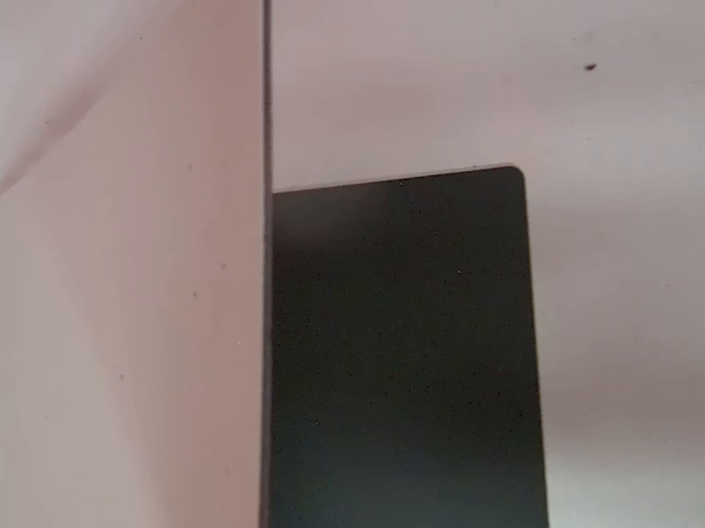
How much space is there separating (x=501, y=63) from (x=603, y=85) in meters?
0.041

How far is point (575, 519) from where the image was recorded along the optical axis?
264mm

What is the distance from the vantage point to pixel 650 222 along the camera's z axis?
0.279 meters

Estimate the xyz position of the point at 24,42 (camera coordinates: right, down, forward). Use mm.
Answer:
(-163, -104, 272)

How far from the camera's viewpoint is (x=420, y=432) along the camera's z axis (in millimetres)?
265

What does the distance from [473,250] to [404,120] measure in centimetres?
6.2

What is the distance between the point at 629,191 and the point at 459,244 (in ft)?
0.229

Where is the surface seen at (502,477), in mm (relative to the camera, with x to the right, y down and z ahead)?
(61, 86, 264)

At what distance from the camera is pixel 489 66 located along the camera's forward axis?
0.280 metres

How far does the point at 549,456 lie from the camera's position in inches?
10.50

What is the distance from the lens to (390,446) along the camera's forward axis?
26.3 cm

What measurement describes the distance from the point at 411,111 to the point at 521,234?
0.225 ft

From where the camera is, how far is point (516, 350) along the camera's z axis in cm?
27.0

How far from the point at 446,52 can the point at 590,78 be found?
5.9 centimetres

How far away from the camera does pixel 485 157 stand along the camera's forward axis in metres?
0.277

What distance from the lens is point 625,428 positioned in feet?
0.886

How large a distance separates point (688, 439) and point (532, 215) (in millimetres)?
105

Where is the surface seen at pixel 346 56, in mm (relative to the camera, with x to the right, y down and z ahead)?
(-6, -87, 278)
